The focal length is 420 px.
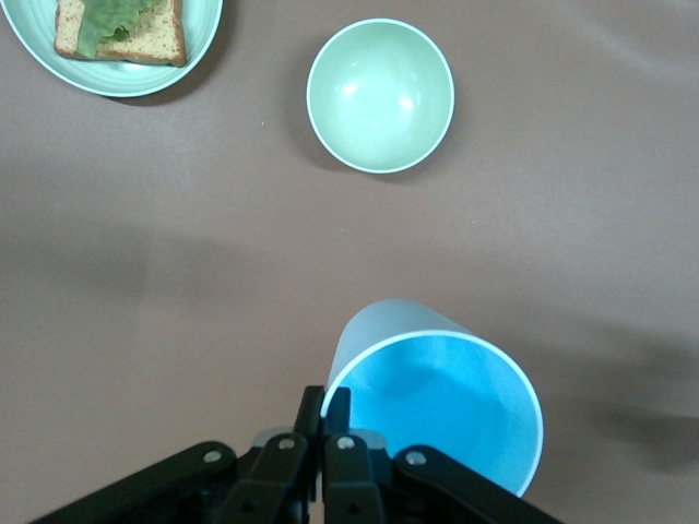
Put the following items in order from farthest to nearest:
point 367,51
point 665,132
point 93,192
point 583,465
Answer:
1. point 583,465
2. point 665,132
3. point 93,192
4. point 367,51

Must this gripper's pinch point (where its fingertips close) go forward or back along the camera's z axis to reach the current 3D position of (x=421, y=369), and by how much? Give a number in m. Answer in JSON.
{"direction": "forward", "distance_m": 0.065}

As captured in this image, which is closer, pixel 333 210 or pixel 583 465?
pixel 333 210

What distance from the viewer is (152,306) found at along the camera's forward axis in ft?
1.504

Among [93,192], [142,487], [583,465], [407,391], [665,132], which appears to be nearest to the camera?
[142,487]

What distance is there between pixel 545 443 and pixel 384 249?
0.318 metres

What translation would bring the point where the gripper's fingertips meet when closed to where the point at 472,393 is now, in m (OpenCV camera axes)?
(0.065, -0.004, 0.030)

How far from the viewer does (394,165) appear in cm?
40.8

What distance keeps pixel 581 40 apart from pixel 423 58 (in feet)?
0.604

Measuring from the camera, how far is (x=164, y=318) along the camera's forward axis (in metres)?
0.461

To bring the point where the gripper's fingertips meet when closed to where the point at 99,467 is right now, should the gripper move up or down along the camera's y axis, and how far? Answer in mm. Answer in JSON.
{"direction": "down", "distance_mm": 171}

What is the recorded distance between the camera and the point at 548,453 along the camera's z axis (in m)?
0.523

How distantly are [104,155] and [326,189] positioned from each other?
0.229 metres

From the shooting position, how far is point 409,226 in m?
0.462

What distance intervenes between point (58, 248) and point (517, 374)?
47.4 centimetres

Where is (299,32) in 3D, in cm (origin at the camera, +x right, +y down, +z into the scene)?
(-5.3, -23.5, 42.1)

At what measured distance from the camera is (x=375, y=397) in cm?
22.9

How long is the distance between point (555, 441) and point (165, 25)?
627mm

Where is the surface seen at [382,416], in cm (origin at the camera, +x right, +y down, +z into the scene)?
(1.5, 7.7, 21.8)

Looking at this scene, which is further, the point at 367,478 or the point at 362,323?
the point at 362,323

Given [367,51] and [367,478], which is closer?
[367,478]

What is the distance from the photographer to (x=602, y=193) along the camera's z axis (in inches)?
18.53

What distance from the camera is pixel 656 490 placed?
1.782 ft

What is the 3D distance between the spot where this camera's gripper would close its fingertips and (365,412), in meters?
0.058

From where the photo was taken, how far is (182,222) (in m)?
0.445

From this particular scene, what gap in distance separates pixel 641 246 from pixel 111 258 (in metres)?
0.591

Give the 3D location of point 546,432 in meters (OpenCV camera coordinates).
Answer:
(0.239, 0.205, 0.518)
